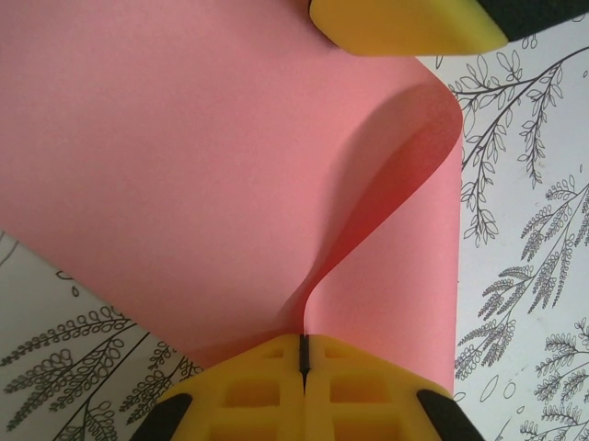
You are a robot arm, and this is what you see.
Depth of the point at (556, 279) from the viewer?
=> Roughly 136mm.
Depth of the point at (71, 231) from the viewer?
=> Roughly 72mm.
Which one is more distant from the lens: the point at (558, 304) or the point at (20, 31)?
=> The point at (558, 304).
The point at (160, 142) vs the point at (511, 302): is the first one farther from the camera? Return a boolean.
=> False
